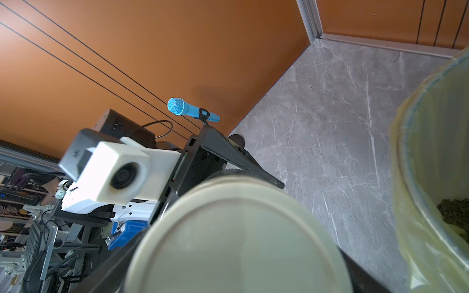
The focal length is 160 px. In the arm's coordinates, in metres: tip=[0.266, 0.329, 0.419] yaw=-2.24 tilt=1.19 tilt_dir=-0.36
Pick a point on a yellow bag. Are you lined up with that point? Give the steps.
Yellow bag: pixel (419, 139)
Where the gripper would land if lowered straight down: (342, 262)
Error right in the image ≈ 0.140 m
Error up in the image ≈ 0.090 m
Image right, in the arm's axes = (cos(yaw), sin(yaw)) = (cos(-2.24), sin(-2.24)) = (-0.620, -0.784)
Image up, in the arm's axes = (-sin(yaw), cos(yaw)) = (0.784, -0.620)
Move = error right · image right + error up · image up = 0.140 · (-0.620, -0.784) + 0.090 · (0.784, -0.620) = (-0.016, -0.166) m
Target = tip + move = (0.266, 0.329) + (-0.016, -0.166) = (0.250, 0.163) m
Length of the move = √((-0.016)² + (-0.166)²) = 0.167 m
Lined up (within 0.02 m)? 0.167 ≥ 0.02, so no
